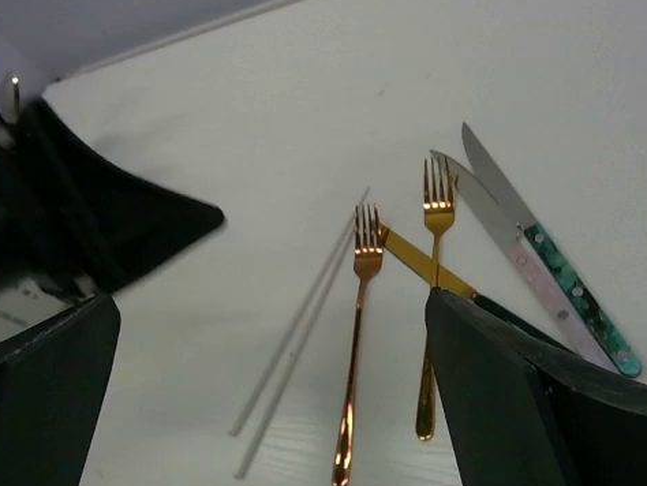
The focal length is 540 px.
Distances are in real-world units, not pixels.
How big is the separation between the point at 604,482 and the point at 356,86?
1.680 ft

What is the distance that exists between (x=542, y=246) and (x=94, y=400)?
0.32 m

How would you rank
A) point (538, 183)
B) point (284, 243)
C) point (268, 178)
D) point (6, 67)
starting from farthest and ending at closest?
point (6, 67) → point (268, 178) → point (284, 243) → point (538, 183)

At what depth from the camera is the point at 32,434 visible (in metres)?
0.10

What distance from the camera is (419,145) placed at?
0.47 metres

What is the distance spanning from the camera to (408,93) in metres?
0.51

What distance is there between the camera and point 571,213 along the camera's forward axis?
1.248ft

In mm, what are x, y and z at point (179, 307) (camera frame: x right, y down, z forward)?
(-135, 61, 499)

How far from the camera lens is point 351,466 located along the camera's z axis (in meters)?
0.36

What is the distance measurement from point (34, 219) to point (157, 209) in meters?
0.06

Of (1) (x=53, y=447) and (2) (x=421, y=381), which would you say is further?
(2) (x=421, y=381)

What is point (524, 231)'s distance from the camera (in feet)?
1.25

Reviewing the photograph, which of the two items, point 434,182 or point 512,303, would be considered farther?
point 434,182

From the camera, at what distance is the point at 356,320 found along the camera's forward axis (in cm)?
40.9

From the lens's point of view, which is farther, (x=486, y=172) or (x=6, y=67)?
(x=6, y=67)

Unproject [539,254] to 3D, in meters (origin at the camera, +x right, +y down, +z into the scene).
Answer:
(0.144, 0.008, 0.370)

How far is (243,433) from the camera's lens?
405mm

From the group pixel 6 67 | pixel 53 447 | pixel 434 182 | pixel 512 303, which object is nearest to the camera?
pixel 53 447

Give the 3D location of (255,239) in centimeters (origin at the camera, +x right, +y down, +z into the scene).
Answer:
(-6.3, -0.3, 49.8)

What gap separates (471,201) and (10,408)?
1.219 ft

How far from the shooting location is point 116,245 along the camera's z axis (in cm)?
26.5

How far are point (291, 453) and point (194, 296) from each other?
18.1 centimetres

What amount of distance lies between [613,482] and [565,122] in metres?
0.40
